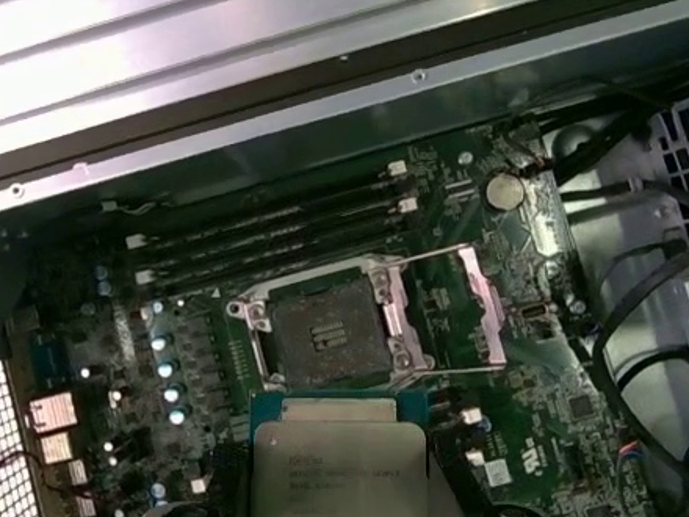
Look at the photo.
> What's the distance to the board near (118, 314) from the camera position? Report lengths in mm. Leave out the unit.
345
> What's the distance to the cpu near (337, 486) from the camera position? Report lengths in mm. Leave out the unit.
154
> What's the distance to the cover near (486, 309) from the camera position? Report lengths in mm. Leave out the unit.
347
> What's the distance to the surface at (681, 174) from the camera position? Report lengths in mm. Leave out the unit.
342
> What's the distance to the surface at (182, 177) from the camera position? Report lengths in mm. Leave out the unit.
299
> What's the distance to the surface at (226, 466) from the camera position? Report lengths in mm. Leave out the unit.
141
> The surface at (680, 350): more than 200 mm from the lens or not? Answer yes or no.
yes
